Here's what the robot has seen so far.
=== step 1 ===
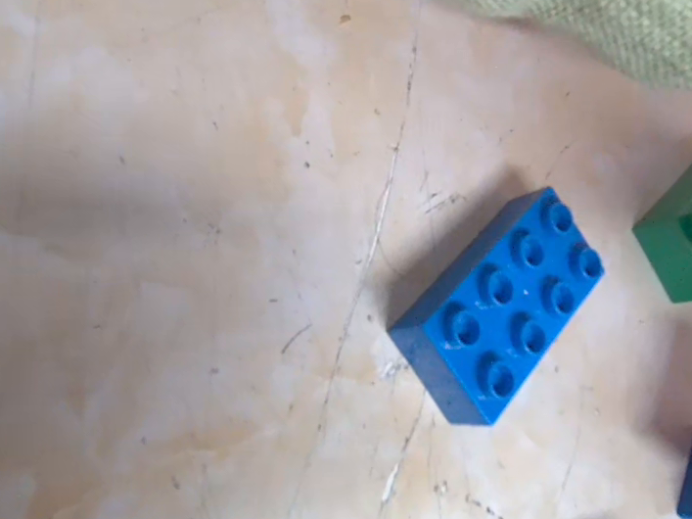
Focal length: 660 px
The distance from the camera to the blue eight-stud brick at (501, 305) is 7.0 inches.
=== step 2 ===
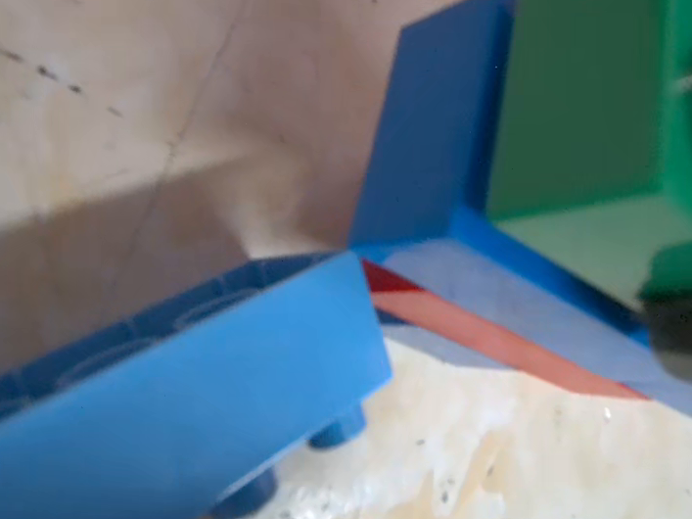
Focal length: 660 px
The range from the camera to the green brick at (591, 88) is 2.3 inches.
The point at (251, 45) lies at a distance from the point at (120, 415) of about 2.7 inches.
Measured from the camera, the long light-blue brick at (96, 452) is 2.9 inches away.
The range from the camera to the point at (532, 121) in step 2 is 2.5 inches.
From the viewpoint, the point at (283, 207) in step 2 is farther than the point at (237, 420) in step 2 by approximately 1.6 inches.
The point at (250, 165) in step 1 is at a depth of 6.9 inches.
